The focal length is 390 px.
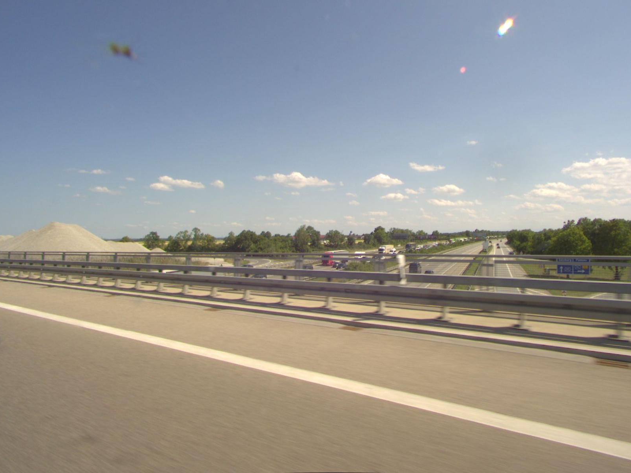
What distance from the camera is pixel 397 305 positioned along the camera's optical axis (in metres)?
8.62

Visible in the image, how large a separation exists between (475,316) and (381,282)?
1917mm

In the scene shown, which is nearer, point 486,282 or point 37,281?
point 486,282

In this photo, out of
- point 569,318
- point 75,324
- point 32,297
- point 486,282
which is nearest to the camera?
point 569,318

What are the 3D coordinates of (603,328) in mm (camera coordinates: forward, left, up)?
(6230, -4795, -1467)

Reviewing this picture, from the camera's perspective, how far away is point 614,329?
6123 mm

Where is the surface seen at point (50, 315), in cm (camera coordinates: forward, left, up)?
(886, 590, -170)

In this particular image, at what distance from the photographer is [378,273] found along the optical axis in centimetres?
800

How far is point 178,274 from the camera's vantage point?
13856 mm

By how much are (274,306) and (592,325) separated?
6323 millimetres

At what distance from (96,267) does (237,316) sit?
1193 centimetres

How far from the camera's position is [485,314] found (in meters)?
7.45

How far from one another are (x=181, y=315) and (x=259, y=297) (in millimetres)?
2350

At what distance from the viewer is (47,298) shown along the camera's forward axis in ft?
38.1

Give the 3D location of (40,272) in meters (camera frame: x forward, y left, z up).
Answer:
(20.59, 14.18, -1.82)

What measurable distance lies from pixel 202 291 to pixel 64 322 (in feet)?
14.5

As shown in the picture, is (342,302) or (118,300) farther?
(118,300)

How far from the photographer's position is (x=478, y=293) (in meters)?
6.48

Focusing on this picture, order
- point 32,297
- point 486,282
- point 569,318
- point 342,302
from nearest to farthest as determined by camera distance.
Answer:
point 569,318 < point 486,282 < point 342,302 < point 32,297

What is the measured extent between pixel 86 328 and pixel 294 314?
394cm

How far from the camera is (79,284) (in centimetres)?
1501

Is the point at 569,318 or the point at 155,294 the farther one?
the point at 155,294

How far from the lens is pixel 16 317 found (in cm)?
857
